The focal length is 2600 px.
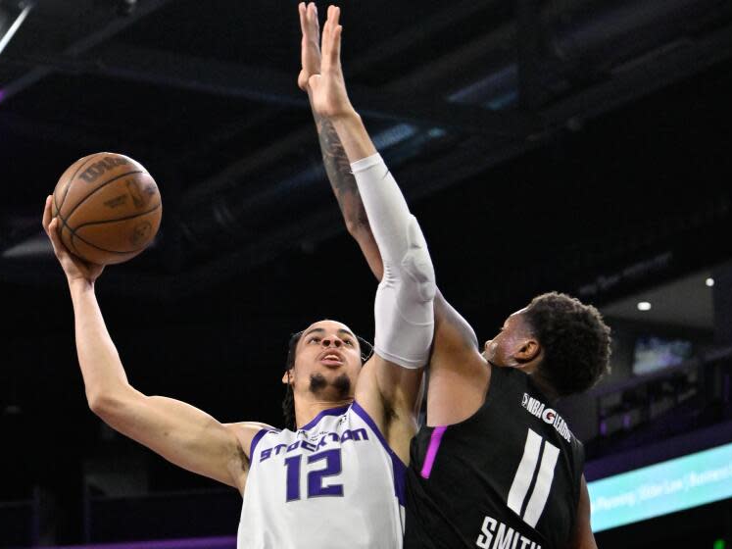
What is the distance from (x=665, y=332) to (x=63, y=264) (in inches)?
992

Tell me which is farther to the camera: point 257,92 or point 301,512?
point 257,92

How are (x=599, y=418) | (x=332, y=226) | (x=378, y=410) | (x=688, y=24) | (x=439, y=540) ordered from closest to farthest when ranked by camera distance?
(x=439, y=540)
(x=378, y=410)
(x=688, y=24)
(x=332, y=226)
(x=599, y=418)

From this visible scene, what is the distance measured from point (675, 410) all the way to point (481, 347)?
205cm

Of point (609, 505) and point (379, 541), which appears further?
point (609, 505)

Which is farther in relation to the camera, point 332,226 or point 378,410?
point 332,226

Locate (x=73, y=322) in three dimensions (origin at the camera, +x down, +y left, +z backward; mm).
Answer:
(443, 2731, -24201)

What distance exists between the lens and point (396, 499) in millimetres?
6707

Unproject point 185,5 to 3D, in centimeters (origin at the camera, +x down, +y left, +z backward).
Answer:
(-179, 120, -1727)

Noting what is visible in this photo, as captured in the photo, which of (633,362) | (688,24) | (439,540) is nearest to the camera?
(439,540)

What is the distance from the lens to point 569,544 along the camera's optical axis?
627cm

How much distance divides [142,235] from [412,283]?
1.94 metres

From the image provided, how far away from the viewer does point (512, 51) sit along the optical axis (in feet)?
56.0

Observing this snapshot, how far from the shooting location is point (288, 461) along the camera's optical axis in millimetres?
6895

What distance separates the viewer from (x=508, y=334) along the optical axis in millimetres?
6188

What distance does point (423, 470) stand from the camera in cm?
576

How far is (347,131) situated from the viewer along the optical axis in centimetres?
587

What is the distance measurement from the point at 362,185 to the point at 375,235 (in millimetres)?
115

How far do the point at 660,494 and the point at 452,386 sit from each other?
55.8ft

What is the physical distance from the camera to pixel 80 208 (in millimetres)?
7238

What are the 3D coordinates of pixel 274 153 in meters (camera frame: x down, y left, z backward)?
(-0.89, 0.67, -19.18)

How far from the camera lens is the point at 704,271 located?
23961 mm

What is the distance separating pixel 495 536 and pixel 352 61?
13.3 meters
